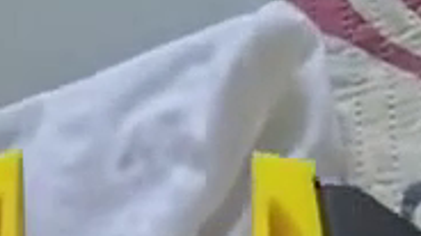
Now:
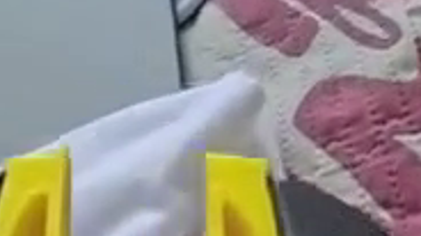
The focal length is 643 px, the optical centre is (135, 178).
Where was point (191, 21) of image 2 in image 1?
out of view
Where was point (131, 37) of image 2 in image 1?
out of view
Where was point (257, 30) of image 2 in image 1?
out of view
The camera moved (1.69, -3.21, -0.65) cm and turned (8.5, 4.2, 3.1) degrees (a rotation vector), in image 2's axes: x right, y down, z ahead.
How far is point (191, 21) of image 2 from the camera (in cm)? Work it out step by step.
Same point in image 1: out of view, so can't triangulate
Depth by eye ≈ 45.2 cm
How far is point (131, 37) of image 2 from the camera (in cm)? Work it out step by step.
Same point in image 1: out of view, so can't triangulate
Depth by eye ≈ 45.0 cm
